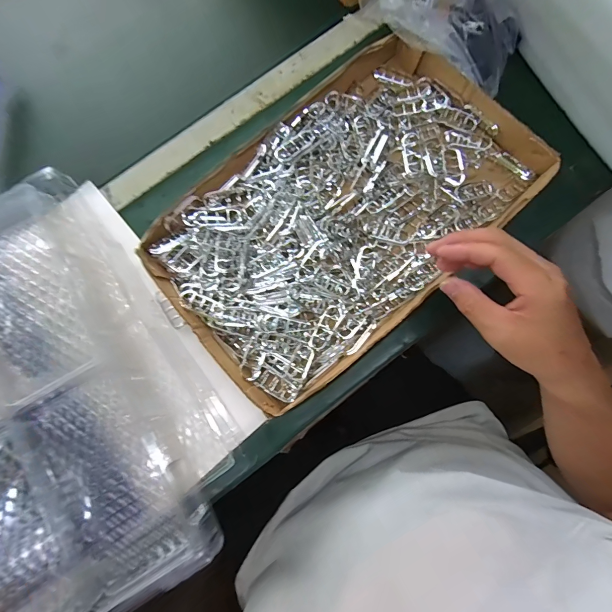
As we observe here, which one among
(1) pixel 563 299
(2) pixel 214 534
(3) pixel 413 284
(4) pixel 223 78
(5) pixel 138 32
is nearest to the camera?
(1) pixel 563 299

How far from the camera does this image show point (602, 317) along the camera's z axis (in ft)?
2.244

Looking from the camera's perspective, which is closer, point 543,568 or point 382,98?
point 543,568

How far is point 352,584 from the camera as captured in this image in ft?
1.029

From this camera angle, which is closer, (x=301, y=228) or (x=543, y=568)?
(x=543, y=568)

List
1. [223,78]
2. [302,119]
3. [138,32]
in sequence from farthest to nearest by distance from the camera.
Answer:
[223,78] → [138,32] → [302,119]

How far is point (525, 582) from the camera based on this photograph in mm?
260

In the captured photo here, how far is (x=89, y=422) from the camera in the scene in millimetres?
355

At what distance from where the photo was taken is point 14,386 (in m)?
0.361

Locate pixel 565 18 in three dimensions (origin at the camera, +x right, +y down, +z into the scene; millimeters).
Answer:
(265, -294, 364)

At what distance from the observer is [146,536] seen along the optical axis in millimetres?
340

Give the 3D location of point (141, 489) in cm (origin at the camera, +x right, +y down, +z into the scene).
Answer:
(-16.0, 17.9, 34.6)

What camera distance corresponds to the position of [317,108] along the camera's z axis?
1.402 feet

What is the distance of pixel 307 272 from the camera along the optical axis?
39.5cm

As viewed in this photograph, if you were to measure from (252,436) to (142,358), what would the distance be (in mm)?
154

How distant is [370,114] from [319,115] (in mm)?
62

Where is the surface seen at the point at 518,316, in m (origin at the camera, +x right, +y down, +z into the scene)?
(0.164, 0.008, 0.276)

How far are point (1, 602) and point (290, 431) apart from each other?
29.7cm

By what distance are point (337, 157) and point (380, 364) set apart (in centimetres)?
24.9

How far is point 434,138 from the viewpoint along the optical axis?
429mm

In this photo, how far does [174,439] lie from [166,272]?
186 millimetres

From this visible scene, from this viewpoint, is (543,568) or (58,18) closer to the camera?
(543,568)

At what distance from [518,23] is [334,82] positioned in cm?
22.5
